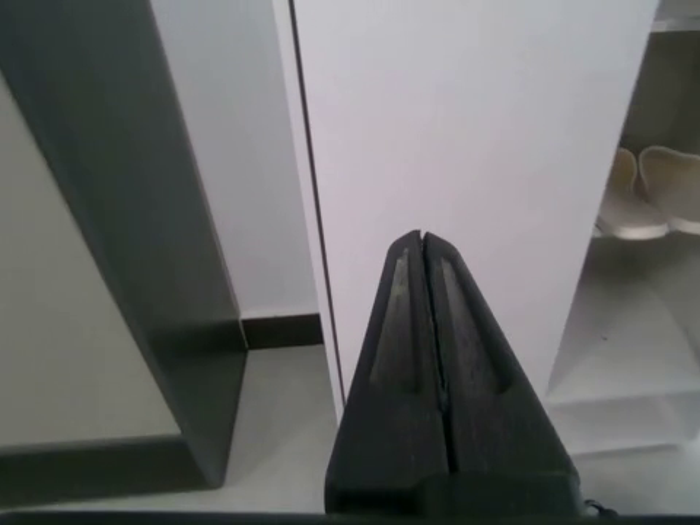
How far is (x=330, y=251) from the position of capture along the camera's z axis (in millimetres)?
508

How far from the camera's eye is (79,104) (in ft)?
1.57

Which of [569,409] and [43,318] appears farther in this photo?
[569,409]

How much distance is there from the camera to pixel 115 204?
1.769 ft

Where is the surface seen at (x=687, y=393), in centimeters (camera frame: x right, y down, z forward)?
(50.4, 19.5, 66.8)

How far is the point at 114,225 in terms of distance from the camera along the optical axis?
53.4cm

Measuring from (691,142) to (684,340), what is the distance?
1.029 ft

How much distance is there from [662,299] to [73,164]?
88.0cm

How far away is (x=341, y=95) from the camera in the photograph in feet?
1.33

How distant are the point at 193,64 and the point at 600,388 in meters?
0.75

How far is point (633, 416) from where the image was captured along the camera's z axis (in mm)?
712

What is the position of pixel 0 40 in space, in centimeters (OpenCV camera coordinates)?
(-26.6, -17.0, 38.6)

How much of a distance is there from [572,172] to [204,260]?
580 millimetres

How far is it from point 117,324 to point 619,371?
0.70 meters

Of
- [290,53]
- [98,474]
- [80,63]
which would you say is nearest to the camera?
[290,53]

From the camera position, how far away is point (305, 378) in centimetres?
94.8

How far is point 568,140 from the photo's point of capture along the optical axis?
0.43 m

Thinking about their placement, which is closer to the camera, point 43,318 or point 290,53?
point 290,53

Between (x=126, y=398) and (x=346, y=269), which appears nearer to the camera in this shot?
(x=346, y=269)

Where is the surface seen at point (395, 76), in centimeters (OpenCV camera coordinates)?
(3.9, -15.4, 39.5)

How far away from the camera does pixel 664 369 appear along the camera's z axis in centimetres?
69.0

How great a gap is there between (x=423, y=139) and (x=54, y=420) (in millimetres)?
608

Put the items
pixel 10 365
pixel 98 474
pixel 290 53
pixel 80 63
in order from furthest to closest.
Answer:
pixel 98 474 → pixel 10 365 → pixel 80 63 → pixel 290 53
